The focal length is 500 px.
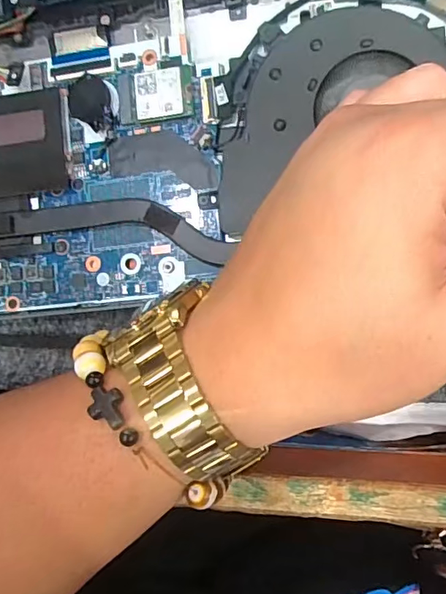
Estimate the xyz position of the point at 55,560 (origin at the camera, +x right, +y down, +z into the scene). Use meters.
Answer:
(-0.054, 0.088, 0.165)

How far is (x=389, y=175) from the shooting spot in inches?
4.92

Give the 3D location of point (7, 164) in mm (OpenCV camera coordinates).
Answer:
(-96, -59, 244)

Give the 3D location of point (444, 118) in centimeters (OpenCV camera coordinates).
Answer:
(5.8, -4.5, 12.5)

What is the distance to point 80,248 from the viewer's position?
237 millimetres

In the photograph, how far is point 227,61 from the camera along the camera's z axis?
22.7cm

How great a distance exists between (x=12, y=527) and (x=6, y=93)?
19.2 centimetres

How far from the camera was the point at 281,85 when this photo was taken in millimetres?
216

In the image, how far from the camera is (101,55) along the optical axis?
0.240 metres

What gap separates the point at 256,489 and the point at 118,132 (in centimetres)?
17.2

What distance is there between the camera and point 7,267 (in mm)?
243

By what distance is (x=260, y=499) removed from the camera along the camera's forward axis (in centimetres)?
21.6

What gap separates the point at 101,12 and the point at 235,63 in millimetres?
68

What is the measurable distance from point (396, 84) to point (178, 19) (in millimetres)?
114

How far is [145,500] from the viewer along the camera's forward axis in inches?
6.46

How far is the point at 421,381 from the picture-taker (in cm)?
13.9
